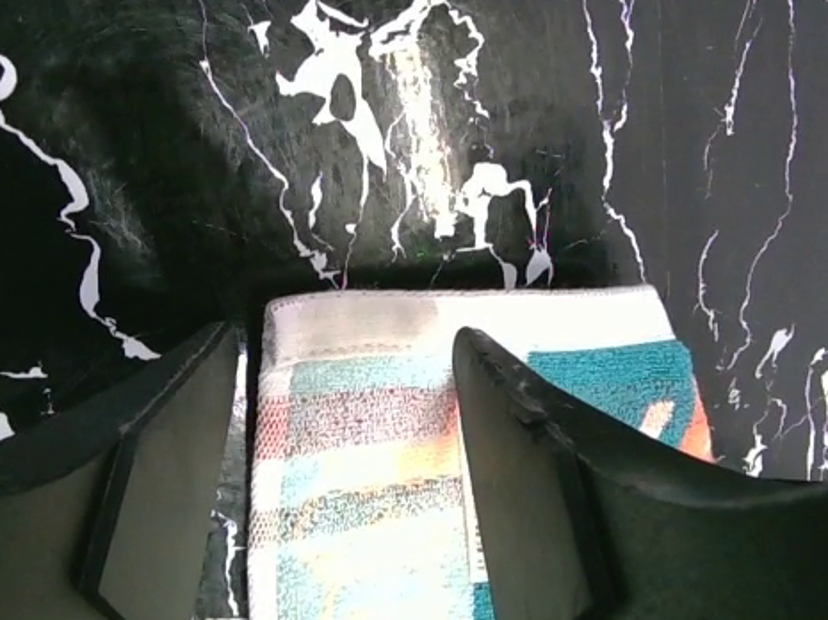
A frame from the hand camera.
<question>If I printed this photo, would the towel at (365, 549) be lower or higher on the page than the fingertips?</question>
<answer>lower</answer>
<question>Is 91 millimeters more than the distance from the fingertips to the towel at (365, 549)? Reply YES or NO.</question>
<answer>YES</answer>
